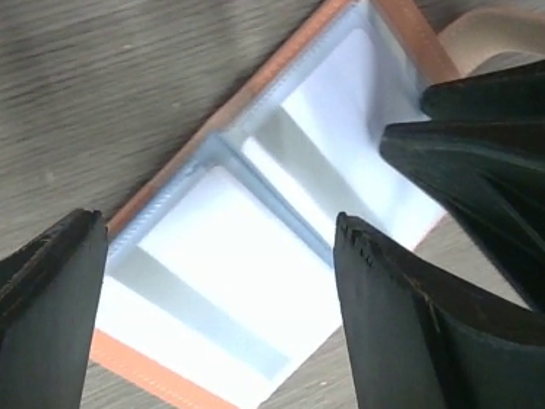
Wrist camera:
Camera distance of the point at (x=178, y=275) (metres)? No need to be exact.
0.19 metres
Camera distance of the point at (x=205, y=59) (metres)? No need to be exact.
0.17 metres
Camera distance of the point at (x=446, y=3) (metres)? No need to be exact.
0.19 metres
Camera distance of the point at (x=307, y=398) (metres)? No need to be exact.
0.26 metres
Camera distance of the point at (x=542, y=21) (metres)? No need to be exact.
0.18 metres
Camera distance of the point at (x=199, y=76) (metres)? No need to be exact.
0.17 metres
